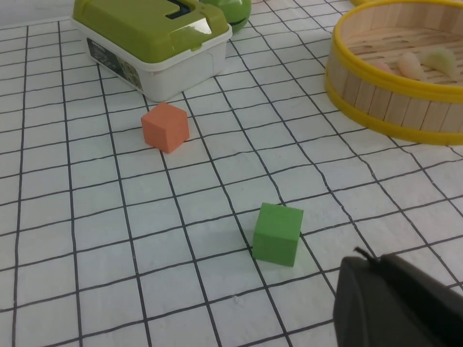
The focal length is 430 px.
I want to know how far the green cube is from the camera. Report lengths in centimetres. Don't use digits. Thirty-five centimetres
How broad is the green cube? Report lengths in centimetres. Don't use digits. Three centimetres
